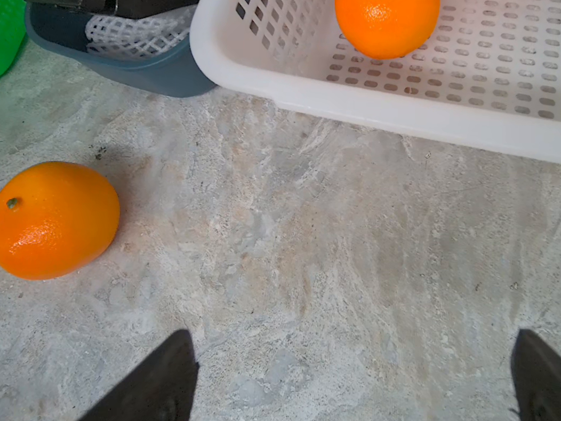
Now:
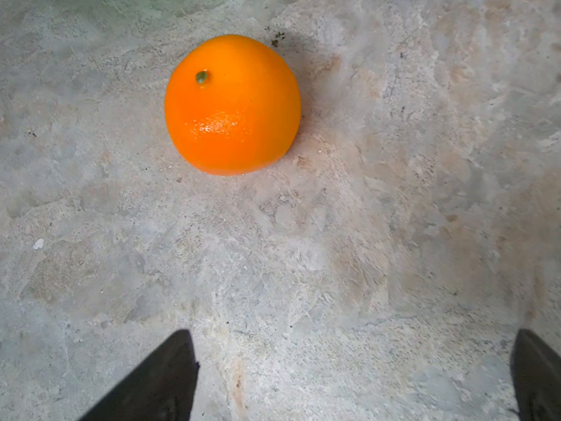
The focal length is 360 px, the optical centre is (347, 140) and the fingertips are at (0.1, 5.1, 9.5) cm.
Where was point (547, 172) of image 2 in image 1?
[303, 202]
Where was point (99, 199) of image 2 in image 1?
out of view
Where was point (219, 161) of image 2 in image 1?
[42, 268]
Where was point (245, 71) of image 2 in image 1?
[51, 189]
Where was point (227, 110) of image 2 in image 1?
[36, 223]
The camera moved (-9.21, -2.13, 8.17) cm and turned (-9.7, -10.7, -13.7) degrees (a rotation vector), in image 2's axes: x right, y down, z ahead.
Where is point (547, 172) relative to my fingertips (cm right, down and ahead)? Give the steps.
Same point in image 1: (303, 202)
Lens distortion: small
With the camera's turn undone = (303, 202) rotated by (9.7, 10.7, 13.7) degrees = (364, 137)
Parallax in x = 364 - 547 = -183 px
Pixels from centre = 364 - 347 = 17 px
Depth = (focal length * move right - pixels from centre * move ahead) / parallax = (360 * (-9.21) - 17 * 8.17) / (-183) = (-3315.6 - 138.89) / (-183) = -3454.49 / (-183) = 18.9 cm
Right of the camera = (x - centre x) * depth / focal length = (547 - 347) * 18.9 / 360 = 10.5 cm
Down from the camera = (y - centre y) * depth / focal length = (172 - 140) * 18.9 / 360 = 1.7 cm
From the fingertips = (right, down, depth) - fingertips = (10.5, 1.7, 18.9) - (0.1, 5.1, 9.5) = (10.4, -3.4, 9.4) cm
Would closing now pinch that exact spot? no
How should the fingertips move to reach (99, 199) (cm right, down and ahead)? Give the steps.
Same point in image 1: out of view, so can't triangulate
Depth: about 25.9 cm
Right of the camera: about -17.8 cm
Down from the camera: about 3.9 cm
From the fingertips = (right, down, depth) - fingertips = (-17.8, 3.9, 25.9) - (0.1, 5.1, 9.5) = (-17.9, -1.2, 16.4) cm
Would closing now pinch that exact spot? no
